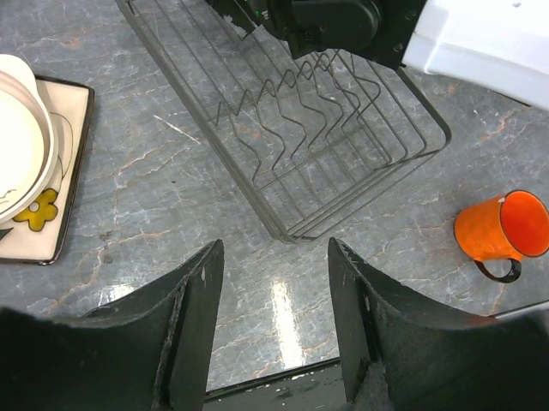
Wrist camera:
| fingertips → the square flower-patterned plate seen at 33,235 | 12.6 in |
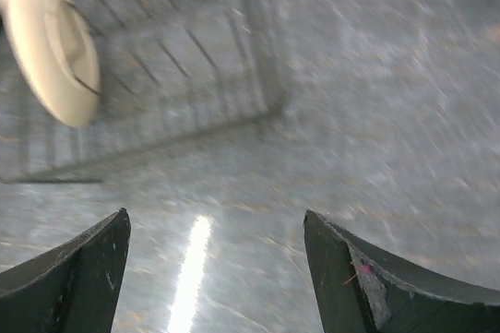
| fingertips → the rack seen at 190,49 | 11.5 in |
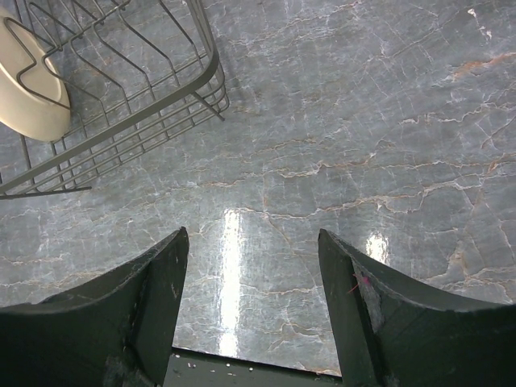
| fingertips → the rack seen at 137,62 | 12.0 in |
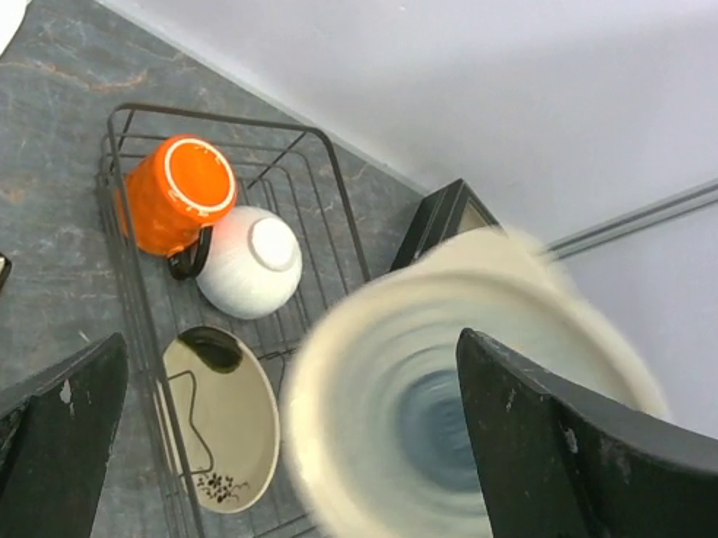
| fingertips → the cream round plate seen at 221,387 | 13.3 in |
